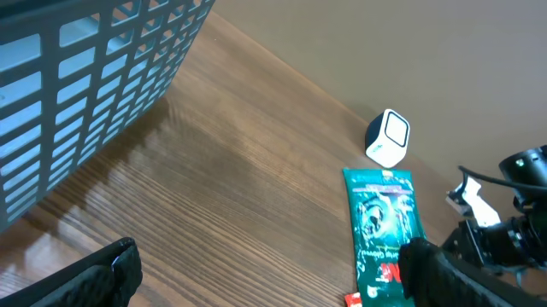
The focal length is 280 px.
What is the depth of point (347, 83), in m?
0.746
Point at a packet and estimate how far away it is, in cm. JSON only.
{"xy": [385, 223], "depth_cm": 53.3}
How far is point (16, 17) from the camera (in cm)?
11.5
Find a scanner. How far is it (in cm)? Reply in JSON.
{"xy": [389, 138], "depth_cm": 66.3}
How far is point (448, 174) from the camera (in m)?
0.863
